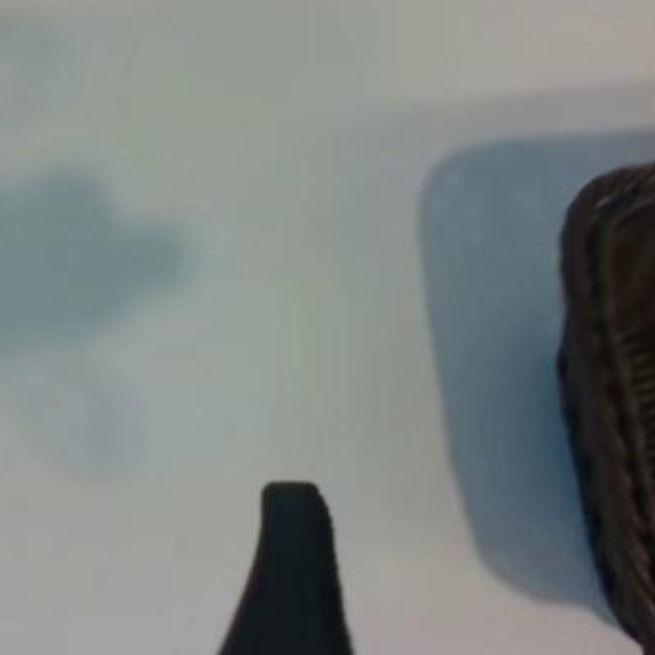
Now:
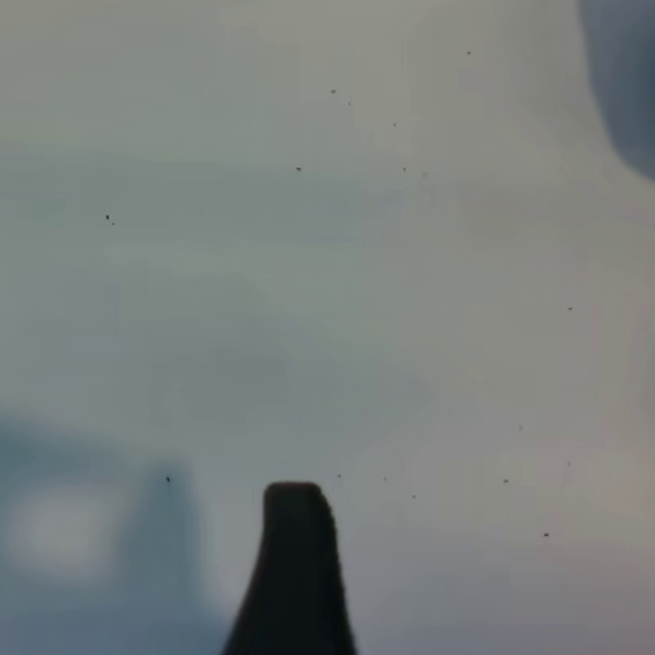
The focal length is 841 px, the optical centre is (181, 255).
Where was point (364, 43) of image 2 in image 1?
[207, 480]
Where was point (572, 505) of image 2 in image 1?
out of view
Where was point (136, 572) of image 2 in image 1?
out of view
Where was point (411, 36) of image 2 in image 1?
[259, 456]
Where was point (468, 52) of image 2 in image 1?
[322, 464]
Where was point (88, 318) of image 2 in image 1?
out of view
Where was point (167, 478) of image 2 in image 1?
out of view
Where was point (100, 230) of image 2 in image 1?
out of view
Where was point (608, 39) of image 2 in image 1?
[474, 407]
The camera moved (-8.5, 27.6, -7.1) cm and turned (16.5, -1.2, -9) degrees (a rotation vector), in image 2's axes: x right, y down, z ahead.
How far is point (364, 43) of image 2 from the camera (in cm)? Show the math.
Same point in image 1: (207, 480)
Lens distortion: small
Without the rotation = (207, 480) rotated by (-16.5, 1.2, 9) degrees = (168, 772)
Disparity in y = 772 - 43 = 729 px
Pixels from centre = 772 - 255 = 517 px
Depth = (focal length × move down - pixels from centre × move ahead) / disparity = (841 × 27.6 - 517 × (-7.1)) / 729 = (23211.6 - (-3670.7)) / 729 = 26882.3 / 729 = 36.9 cm
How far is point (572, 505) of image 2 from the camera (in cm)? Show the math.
Same point in image 1: out of view, so can't triangulate
Depth by eye ≈ 28.2 cm
